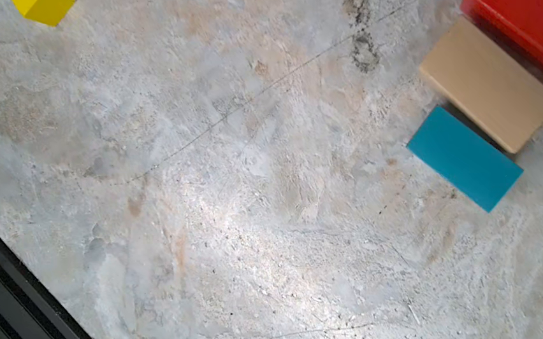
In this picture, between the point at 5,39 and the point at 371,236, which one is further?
the point at 5,39

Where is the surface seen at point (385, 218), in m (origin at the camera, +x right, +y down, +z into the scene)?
(0.065, 0.026, 0.239)

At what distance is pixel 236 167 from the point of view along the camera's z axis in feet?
0.868

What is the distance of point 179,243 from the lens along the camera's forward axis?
278 millimetres

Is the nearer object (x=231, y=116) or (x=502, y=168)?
(x=502, y=168)

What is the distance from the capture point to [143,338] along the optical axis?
29.0cm

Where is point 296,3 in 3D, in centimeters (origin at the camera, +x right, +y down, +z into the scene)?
(1.6, -8.9, 25.1)

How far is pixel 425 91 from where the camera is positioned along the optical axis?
0.231 metres

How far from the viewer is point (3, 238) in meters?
0.325

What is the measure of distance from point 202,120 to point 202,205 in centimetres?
5.0

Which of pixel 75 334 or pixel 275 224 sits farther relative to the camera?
pixel 75 334

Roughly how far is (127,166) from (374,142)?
0.159 m

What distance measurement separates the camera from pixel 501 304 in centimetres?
22.1

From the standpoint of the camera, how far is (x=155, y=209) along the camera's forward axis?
0.283 metres

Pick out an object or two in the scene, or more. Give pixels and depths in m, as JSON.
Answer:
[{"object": "tan bar", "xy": [487, 84], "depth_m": 0.195}, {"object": "red bar", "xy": [540, 2], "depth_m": 0.189}, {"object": "teal bar", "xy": [463, 156], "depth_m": 0.204}]

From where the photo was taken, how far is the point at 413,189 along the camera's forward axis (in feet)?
0.767

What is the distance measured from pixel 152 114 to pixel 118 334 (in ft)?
0.463

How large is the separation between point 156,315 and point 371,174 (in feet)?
0.540
